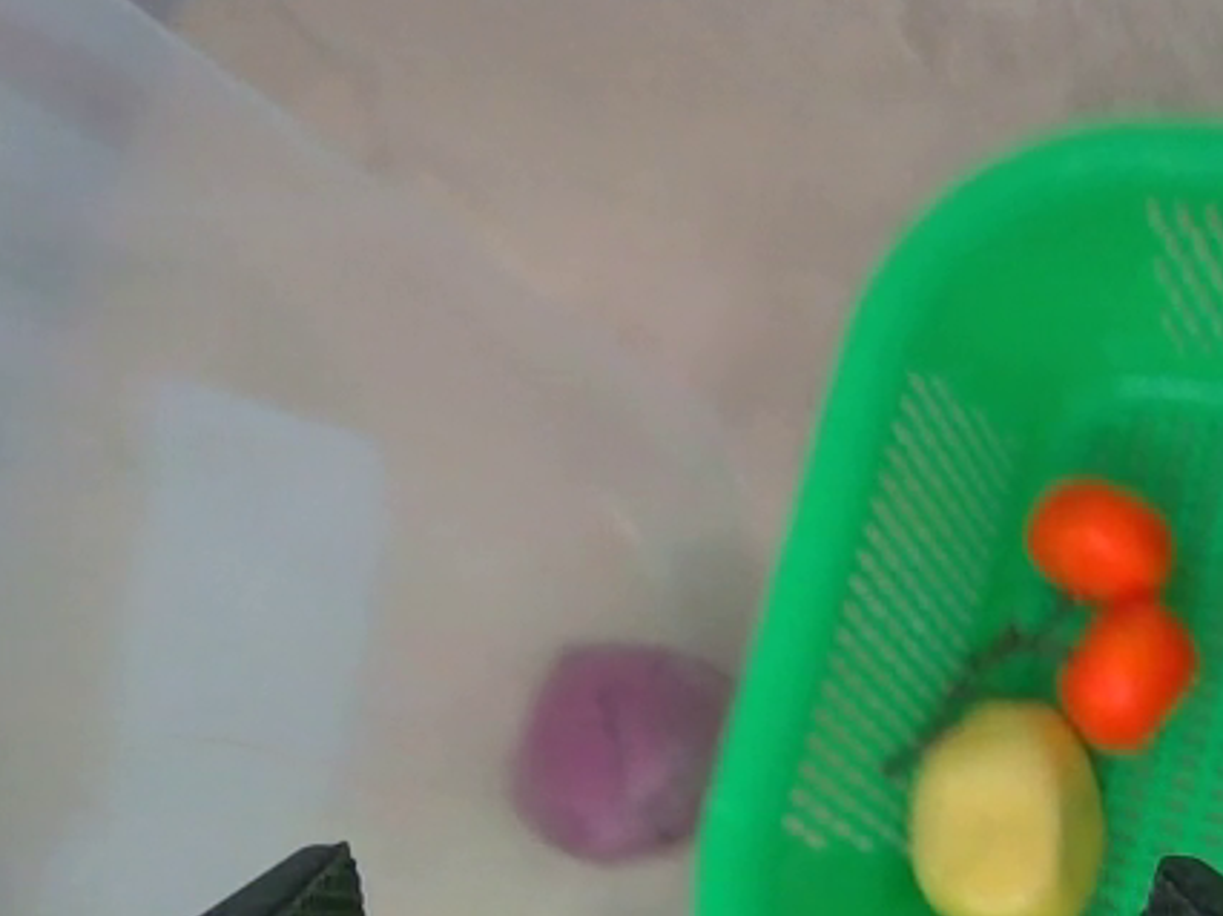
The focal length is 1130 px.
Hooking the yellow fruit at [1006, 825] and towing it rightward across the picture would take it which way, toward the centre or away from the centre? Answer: Away from the centre
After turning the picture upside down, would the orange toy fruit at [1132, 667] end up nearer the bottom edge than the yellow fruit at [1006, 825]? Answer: Yes
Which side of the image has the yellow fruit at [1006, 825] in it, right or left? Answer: Right
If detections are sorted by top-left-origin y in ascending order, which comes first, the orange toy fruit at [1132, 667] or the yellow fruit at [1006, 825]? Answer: The orange toy fruit
